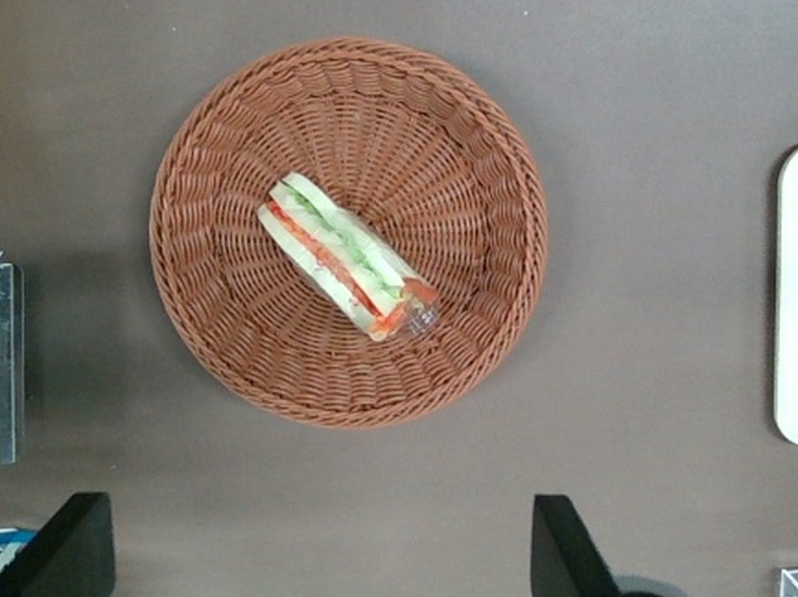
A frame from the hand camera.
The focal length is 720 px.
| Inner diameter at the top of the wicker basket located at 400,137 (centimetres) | 27.5 centimetres |
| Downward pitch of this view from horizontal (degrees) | 74 deg |
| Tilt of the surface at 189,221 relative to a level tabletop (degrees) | 59 deg |
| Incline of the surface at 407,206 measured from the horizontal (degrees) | 2 deg |
